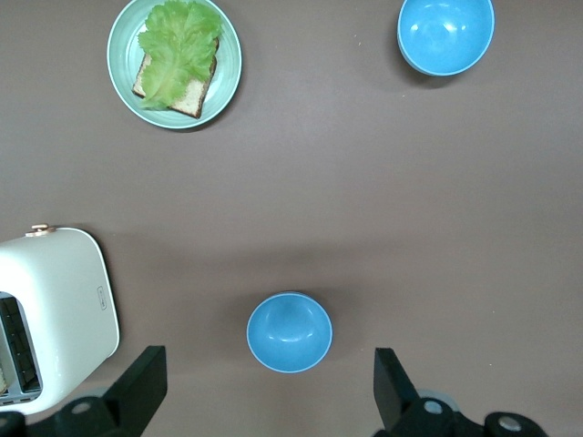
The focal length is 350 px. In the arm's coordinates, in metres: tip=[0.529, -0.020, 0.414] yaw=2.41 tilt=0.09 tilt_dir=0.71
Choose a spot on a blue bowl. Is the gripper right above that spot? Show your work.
Blue bowl: pixel (290, 325)
Going straight down, the gripper lands at: (291, 215)
Error right in the picture ~ -0.004 m
Error up in the picture ~ -0.185 m
Picture right, in the arm's axes = (cos(yaw), sin(yaw)) = (cos(2.41), sin(2.41)) = (-0.744, 0.668)
Picture up, in the arm's axes = (-sin(yaw), cos(yaw)) = (-0.668, -0.744)
Move = error right * picture right + error up * picture up = -0.004 * (-0.744, 0.668) + (-0.185) * (-0.668, -0.744) = (0.127, 0.135) m
Target = tip + move = (0.529, -0.020) + (0.127, 0.135) = (0.656, 0.115) m
Distance to move = sqrt(0.127**2 + 0.135**2) = 0.185 m
Lined up (within 0.02 m)? 0.185 >= 0.02, so no
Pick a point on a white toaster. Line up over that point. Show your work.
White toaster: pixel (59, 328)
Going straight down, the gripper lands at: (291, 215)
Error right in the picture ~ -0.298 m
Error up in the picture ~ -0.118 m
Picture right, in the arm's axes = (cos(yaw), sin(yaw)) = (cos(2.41), sin(2.41)) = (-0.744, 0.668)
Picture up, in the arm's axes = (-sin(yaw), cos(yaw)) = (-0.668, -0.744)
Move = error right * picture right + error up * picture up = -0.298 * (-0.744, 0.668) + (-0.118) * (-0.668, -0.744) = (0.301, -0.111) m
Target = tip + move = (0.529, -0.020) + (0.301, -0.111) = (0.830, -0.131) m
Distance to move = sqrt(0.301**2 + (-0.111)**2) = 0.321 m
Lined up before moving (within 0.02 m)? 0.321 >= 0.02, so no
